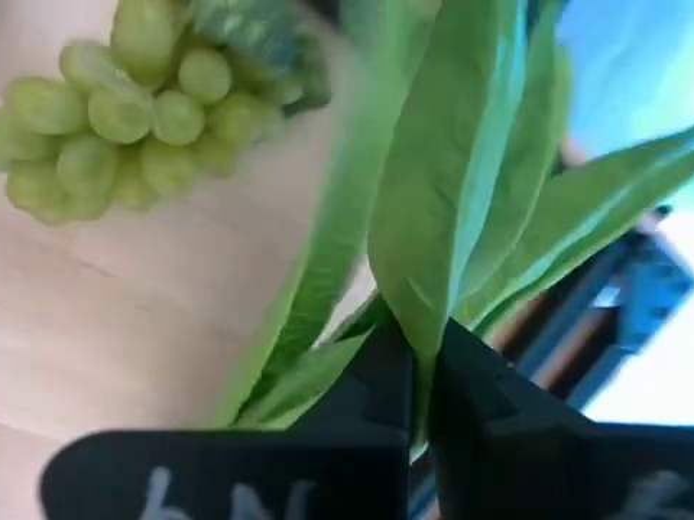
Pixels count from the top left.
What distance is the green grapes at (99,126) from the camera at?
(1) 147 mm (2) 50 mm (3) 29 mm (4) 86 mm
(1)
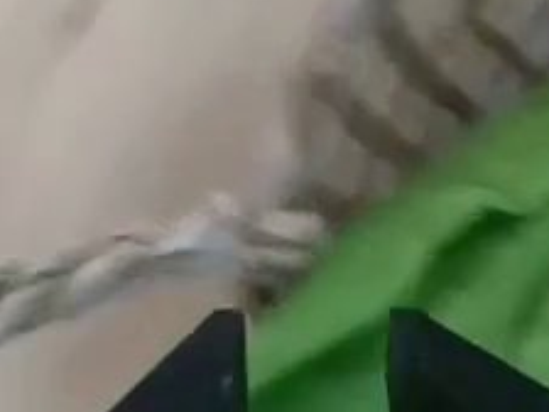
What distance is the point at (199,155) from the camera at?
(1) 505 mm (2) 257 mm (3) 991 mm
(2)
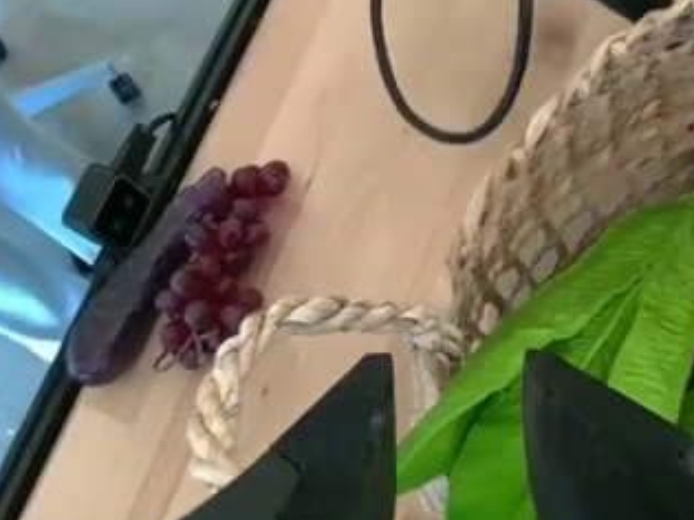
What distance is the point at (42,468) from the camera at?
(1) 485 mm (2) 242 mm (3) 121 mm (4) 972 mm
(1)
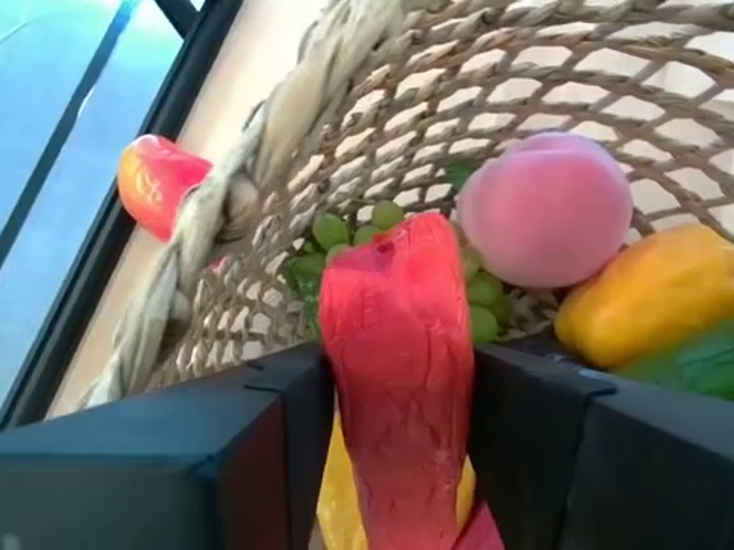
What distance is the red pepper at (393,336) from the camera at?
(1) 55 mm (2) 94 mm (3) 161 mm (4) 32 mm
(2)
